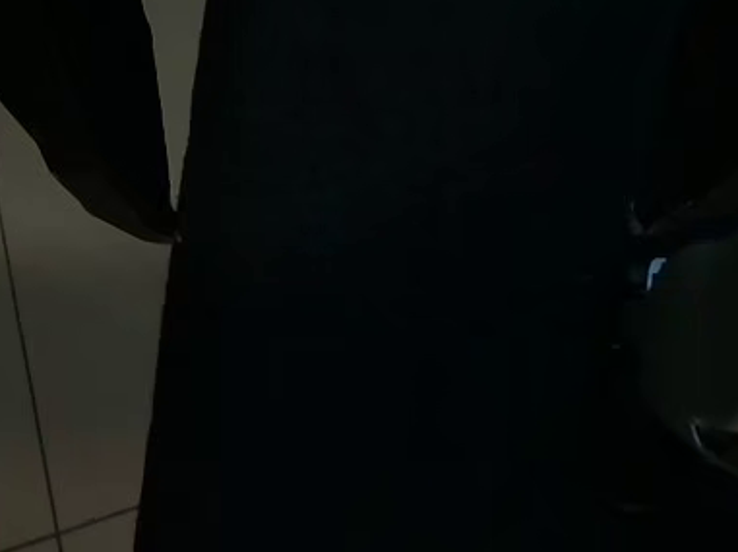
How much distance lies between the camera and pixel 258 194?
761 millimetres

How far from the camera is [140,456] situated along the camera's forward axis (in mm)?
716

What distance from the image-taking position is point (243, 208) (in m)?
0.759

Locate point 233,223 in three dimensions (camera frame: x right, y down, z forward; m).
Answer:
(-0.134, -0.051, 0.757)

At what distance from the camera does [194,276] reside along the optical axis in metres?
0.755

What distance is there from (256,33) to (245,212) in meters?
0.199

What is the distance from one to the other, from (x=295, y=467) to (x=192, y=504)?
0.339 feet

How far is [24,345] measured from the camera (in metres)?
0.778

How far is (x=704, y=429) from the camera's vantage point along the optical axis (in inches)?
13.33

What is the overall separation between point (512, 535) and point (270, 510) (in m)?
0.209

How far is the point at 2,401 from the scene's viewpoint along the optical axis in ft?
2.506

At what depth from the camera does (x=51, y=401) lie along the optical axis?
753 mm

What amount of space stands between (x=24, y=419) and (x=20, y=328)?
0.317 feet

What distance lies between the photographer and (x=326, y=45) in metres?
0.794

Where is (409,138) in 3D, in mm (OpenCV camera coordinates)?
(38, -131, 747)

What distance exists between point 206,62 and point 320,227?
229mm

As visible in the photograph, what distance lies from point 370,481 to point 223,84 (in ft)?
1.411

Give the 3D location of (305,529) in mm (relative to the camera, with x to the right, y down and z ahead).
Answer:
(-55, 220, 653)
